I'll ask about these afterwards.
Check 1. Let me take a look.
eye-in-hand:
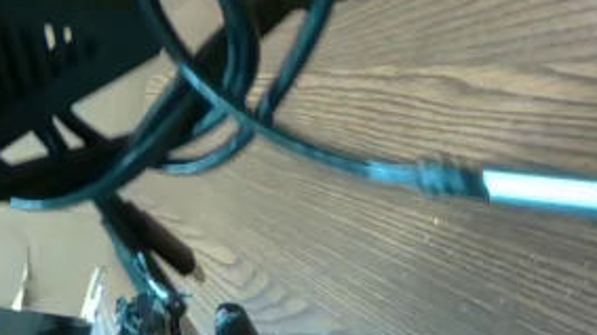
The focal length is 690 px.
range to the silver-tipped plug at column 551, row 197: 31.0 cm
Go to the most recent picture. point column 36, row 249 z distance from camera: 95.9 cm
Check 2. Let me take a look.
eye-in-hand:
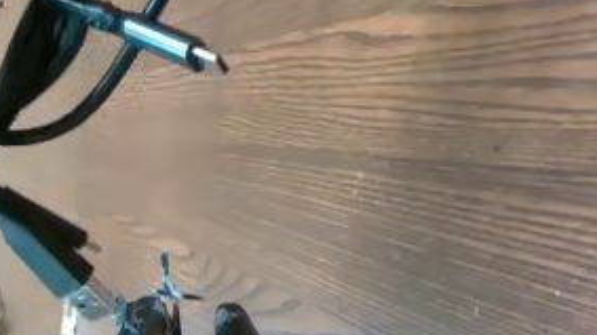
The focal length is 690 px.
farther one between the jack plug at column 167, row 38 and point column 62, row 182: Point column 62, row 182
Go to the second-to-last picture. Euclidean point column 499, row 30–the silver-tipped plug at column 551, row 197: 9.7 cm
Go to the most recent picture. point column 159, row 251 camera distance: 66.1 cm
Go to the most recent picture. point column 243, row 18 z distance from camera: 50.8 cm
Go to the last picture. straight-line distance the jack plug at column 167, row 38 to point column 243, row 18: 34.2 cm
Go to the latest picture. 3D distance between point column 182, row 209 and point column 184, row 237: 2.5 cm
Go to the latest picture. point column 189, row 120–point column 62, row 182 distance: 45.9 cm
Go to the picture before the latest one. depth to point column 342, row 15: 51.0 cm
